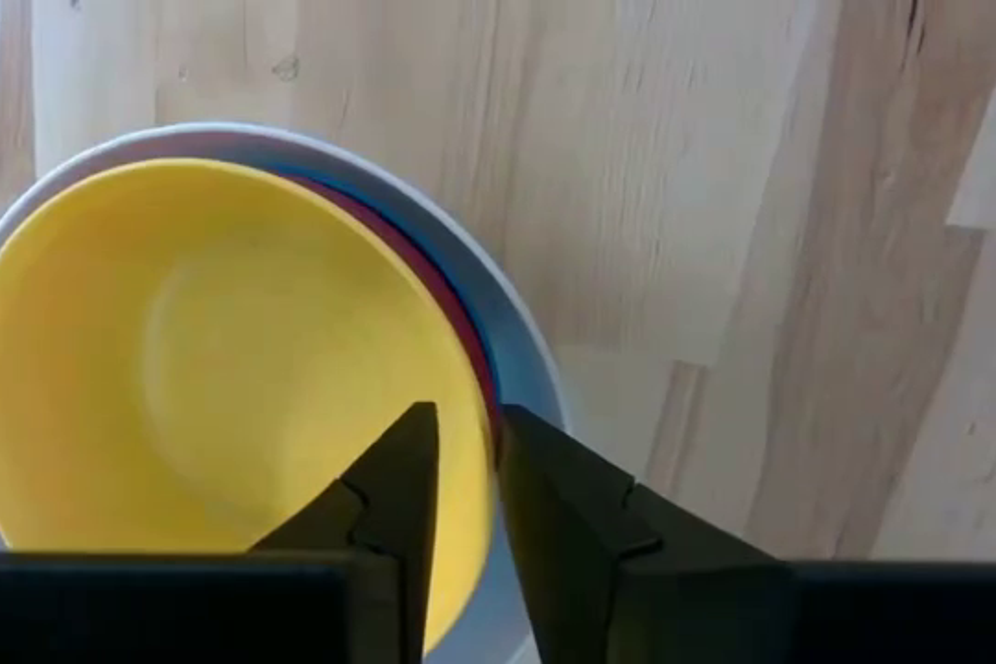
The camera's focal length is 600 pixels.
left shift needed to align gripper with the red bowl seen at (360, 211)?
yep
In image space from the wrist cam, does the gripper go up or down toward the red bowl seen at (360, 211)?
That's a move up.
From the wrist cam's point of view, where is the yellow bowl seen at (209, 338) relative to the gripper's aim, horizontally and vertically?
0.059 meters to the left and 0.007 meters up, roughly.
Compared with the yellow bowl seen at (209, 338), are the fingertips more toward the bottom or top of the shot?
The fingertips are closer to the bottom edge than the yellow bowl seen at (209, 338).
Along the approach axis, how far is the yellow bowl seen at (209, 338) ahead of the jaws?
Around 0.037 meters forward.
